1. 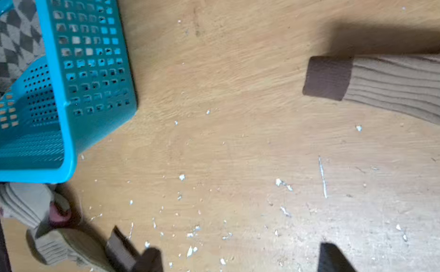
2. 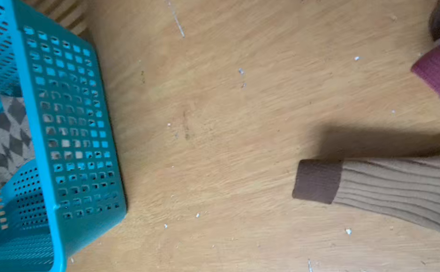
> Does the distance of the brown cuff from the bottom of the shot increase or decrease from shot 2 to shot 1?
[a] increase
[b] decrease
[a]
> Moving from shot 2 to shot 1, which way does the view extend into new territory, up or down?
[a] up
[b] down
[b]
